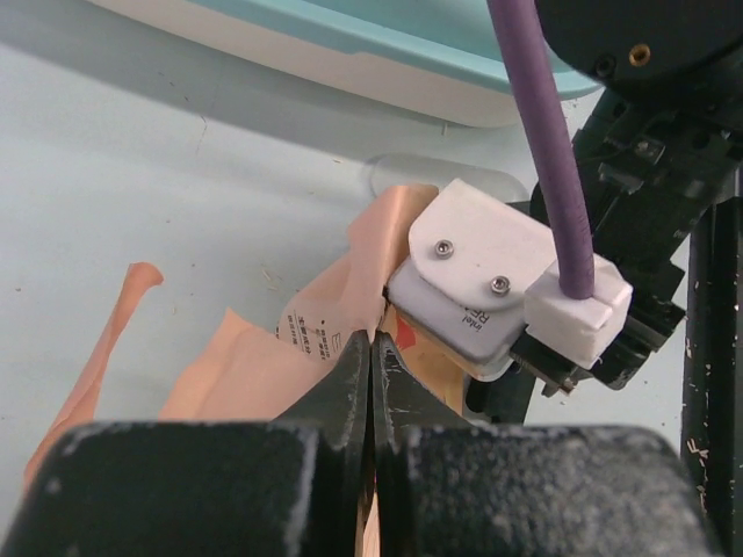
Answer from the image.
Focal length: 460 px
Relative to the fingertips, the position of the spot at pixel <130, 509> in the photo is lower.
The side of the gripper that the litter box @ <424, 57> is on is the right.
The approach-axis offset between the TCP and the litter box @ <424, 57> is 18.0 cm.
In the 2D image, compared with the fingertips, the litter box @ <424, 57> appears higher.
